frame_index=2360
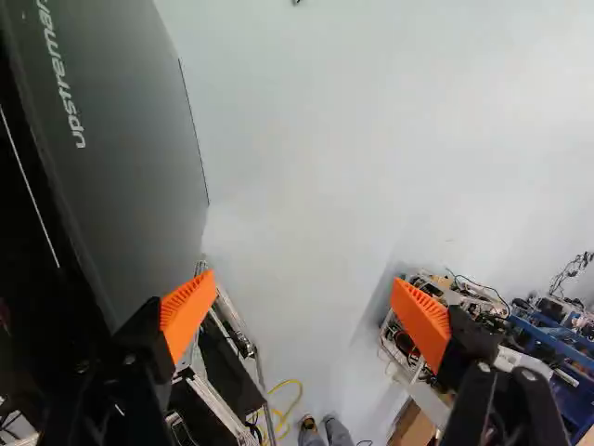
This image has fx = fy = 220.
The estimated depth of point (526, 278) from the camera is 78.9 inches.
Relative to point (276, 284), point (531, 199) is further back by 20.8 inches.
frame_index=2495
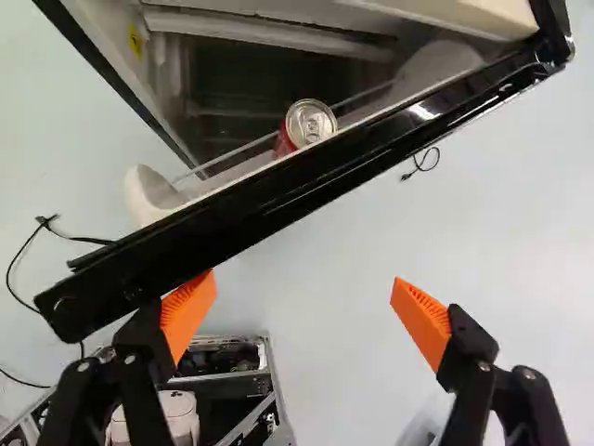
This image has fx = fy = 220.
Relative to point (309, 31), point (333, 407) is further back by 30.5 inches.
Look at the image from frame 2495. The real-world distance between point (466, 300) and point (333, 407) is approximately 36.3 inches.
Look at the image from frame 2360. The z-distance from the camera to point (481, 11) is 38.6 inches.
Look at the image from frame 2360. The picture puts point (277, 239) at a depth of 39.9 inches.
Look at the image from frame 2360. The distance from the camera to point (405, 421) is 76.6 inches.
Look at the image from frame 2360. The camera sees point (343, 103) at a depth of 36.1 inches.
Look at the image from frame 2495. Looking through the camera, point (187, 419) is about 18.4 inches away.
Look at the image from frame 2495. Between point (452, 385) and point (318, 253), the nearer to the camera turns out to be point (452, 385).
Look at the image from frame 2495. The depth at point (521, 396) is 3.6 inches.
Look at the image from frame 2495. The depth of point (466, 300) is 49.1 inches.
